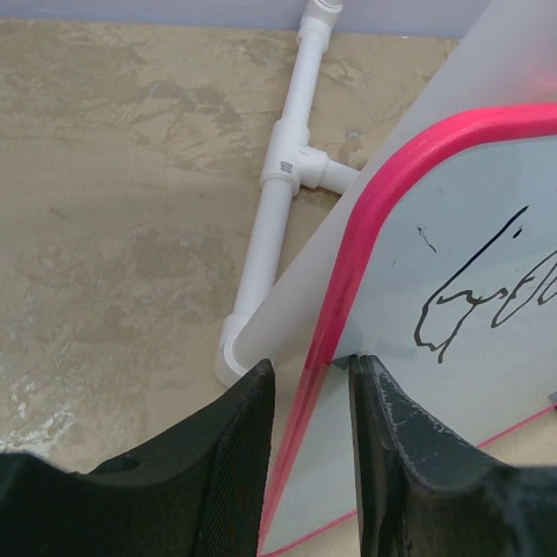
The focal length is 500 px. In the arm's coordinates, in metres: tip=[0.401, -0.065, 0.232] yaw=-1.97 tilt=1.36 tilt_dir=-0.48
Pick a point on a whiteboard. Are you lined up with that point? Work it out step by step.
Whiteboard: pixel (525, 267)
Going straight down, the gripper lands at: (320, 364)
Offset right in the image ≈ 0.060 m
Offset up in the image ≈ 0.032 m
Image right, in the arm's axes = (cos(yaw), sin(yaw)) = (cos(-1.97), sin(-1.97)) = (-0.389, -0.921)
Image up, in the arm's axes = (-sin(yaw), cos(yaw)) = (0.921, -0.389)
Move = offset right · image right + offset up · image up = 0.060 · (-0.389, -0.921) + 0.032 · (0.921, -0.389) = (0.006, -0.068) m
New position = tip + move = (0.401, -0.065) + (0.006, -0.068) = (0.407, -0.133) m
Length of the move = √(0.006² + (-0.068)²) = 0.068 m
Lined up (within 0.02 m)? 0.068 ≥ 0.02, so no
